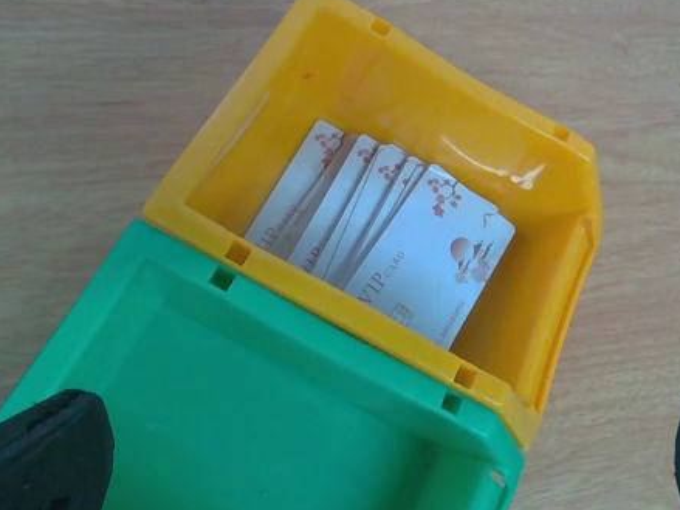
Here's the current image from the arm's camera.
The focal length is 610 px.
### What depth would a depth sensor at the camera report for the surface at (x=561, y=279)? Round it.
~27 cm

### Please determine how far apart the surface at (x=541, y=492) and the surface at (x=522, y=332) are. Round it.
~8 cm

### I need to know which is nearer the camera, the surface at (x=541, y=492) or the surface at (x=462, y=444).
The surface at (x=462, y=444)

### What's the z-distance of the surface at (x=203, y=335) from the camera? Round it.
~27 cm

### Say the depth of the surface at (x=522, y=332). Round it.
~26 cm

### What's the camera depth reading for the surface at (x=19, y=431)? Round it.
~8 cm

